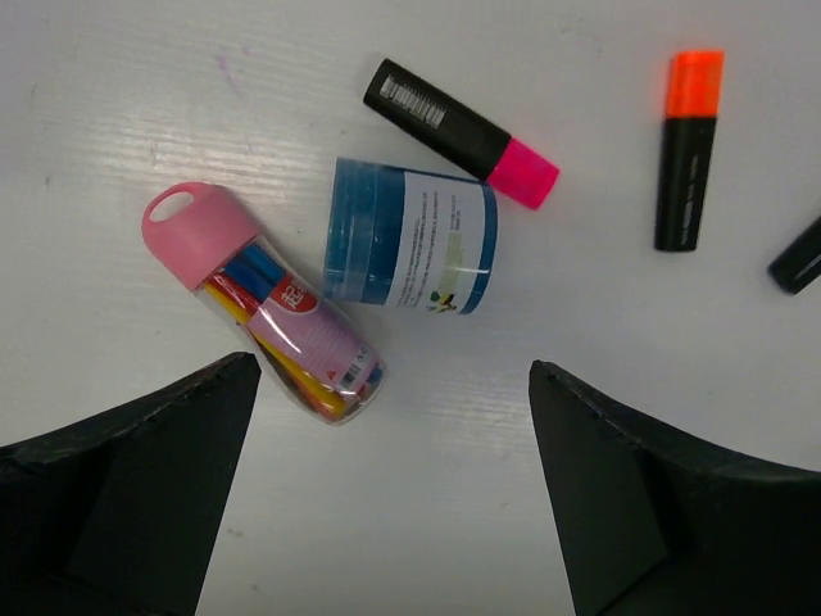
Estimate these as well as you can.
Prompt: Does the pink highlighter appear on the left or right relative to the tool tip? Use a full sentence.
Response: The side of the gripper that the pink highlighter is on is the right.

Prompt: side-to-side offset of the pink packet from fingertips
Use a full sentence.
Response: With respect to the gripper tips, the lateral displacement of the pink packet is 55 mm to the left.

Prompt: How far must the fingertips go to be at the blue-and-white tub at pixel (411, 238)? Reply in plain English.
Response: Straight-line range from the fingertips to the blue-and-white tub: 74 mm.

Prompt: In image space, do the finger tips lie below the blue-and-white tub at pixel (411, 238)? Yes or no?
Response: Yes.

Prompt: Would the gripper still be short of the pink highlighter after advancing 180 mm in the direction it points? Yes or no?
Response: No.

